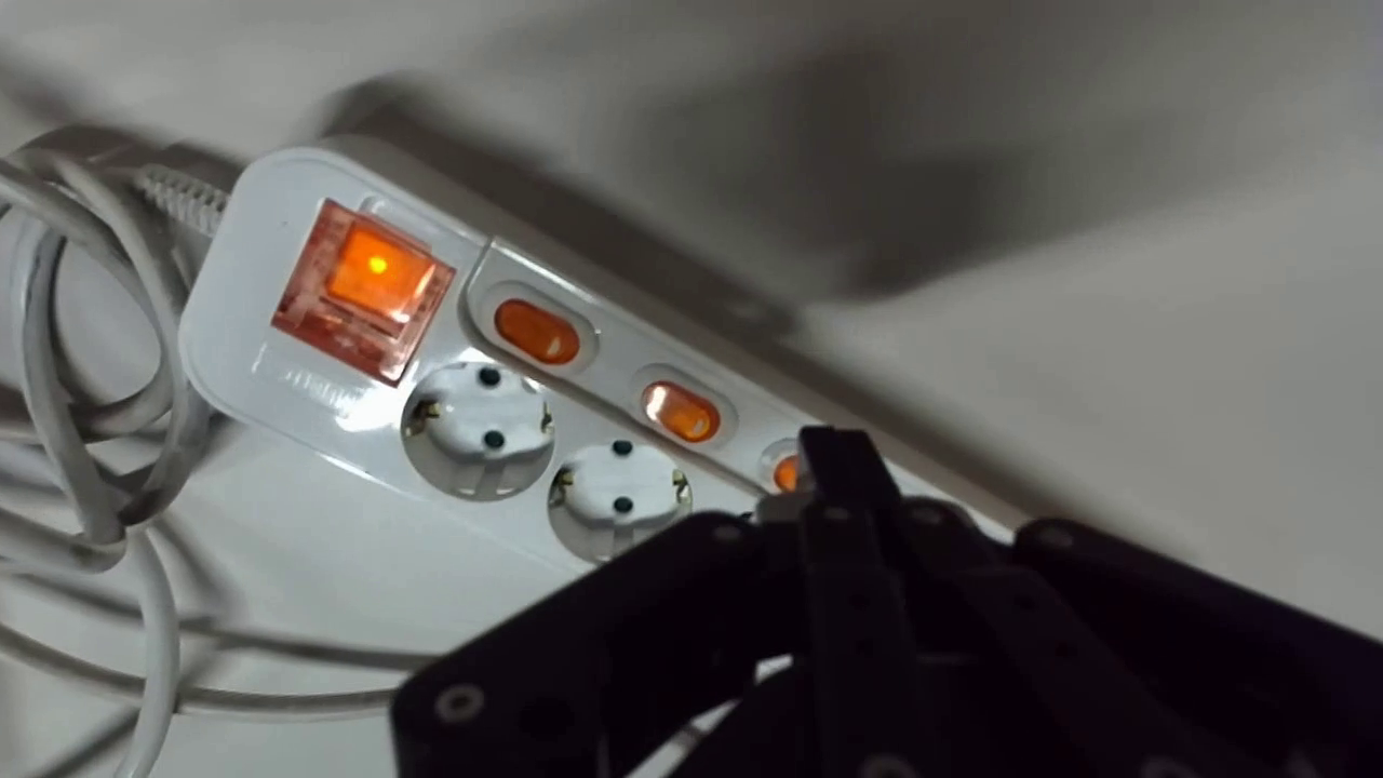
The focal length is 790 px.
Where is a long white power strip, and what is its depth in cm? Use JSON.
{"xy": [618, 351], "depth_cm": 20.4}
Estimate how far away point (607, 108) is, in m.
0.21
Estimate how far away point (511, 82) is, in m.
0.21
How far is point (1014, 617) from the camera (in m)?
0.10
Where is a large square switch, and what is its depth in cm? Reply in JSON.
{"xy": [362, 292], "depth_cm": 19.2}
